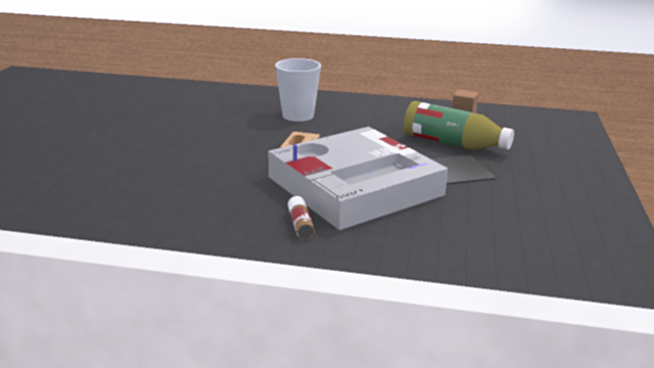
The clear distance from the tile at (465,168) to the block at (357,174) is 0.018 meters.
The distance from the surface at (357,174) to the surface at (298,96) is 0.262 meters.
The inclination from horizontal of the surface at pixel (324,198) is 90°.
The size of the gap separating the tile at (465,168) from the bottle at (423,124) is 0.013 meters.
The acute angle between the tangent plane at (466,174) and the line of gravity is 90°.
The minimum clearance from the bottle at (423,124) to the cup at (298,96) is 0.161 meters.
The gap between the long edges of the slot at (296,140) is 0.019 meters.
